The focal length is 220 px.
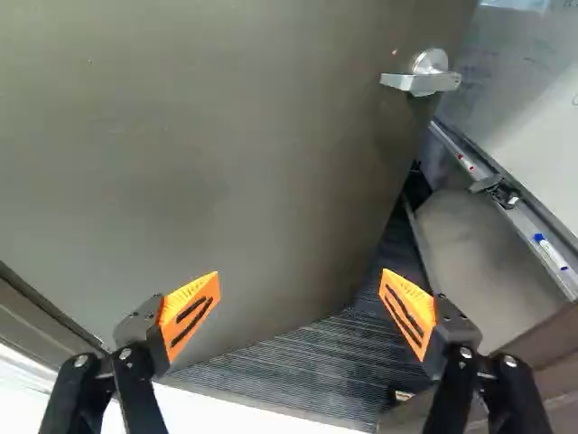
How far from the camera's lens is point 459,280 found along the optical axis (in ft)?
3.474

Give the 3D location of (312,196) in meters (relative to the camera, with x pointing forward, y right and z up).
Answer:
(0.533, 0.040, 0.072)

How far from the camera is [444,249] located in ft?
4.020

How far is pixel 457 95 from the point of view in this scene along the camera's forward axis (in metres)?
1.118

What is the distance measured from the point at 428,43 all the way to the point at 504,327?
97.1 centimetres

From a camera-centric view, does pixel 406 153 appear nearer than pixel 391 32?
No

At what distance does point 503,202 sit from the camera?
697 mm

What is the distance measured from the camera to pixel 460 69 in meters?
1.117

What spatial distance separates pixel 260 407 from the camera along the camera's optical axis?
822 millimetres

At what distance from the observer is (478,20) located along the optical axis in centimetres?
99.8

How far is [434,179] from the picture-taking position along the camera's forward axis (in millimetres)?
1804

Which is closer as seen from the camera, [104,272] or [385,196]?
[104,272]

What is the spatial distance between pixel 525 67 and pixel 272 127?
967mm

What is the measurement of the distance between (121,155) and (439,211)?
5.175 ft

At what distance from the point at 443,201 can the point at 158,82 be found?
5.077ft

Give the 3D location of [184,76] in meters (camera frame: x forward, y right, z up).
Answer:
(0.309, -0.161, 0.215)

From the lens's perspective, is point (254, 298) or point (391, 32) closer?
point (391, 32)

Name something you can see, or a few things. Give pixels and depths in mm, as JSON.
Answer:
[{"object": "dark ribbed floor", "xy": [317, 372], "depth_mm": 907}, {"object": "door panel", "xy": [208, 154], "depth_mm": 387}]
